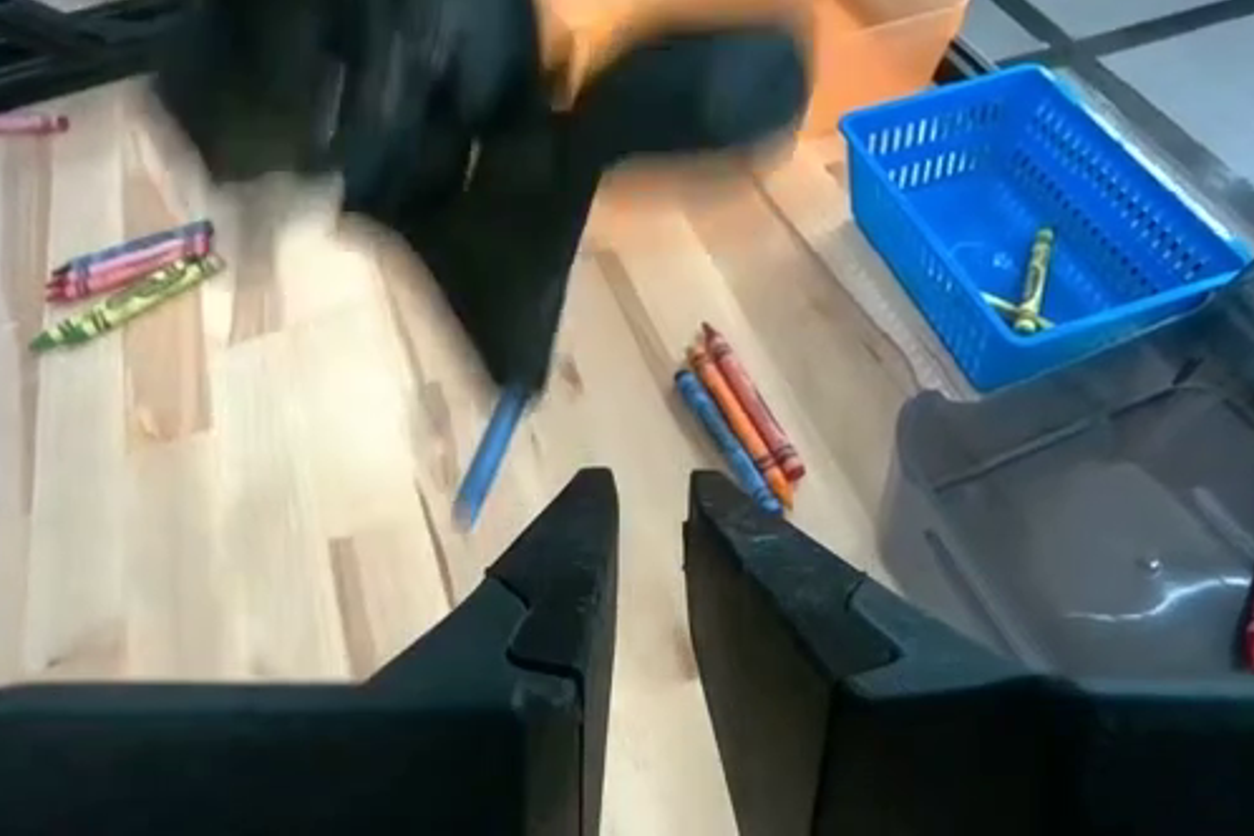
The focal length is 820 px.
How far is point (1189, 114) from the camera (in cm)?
165.4
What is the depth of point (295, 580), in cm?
34.5
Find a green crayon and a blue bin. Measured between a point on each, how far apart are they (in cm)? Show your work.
Green crayon: pixel (192, 270), depth ≈ 45.3 cm
Blue bin: pixel (985, 159), depth ≈ 43.8 cm
Gap in the image plane ≈ 43.6 cm
Depth gap = 45.3 - 43.8 = 1.5 cm
Distance = √(gap in the image plane² + depth gap²) = √(43.6² + 1.5²) = 43.6 cm
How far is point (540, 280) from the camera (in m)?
0.23
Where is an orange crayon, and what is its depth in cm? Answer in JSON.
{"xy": [701, 361], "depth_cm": 38.5}
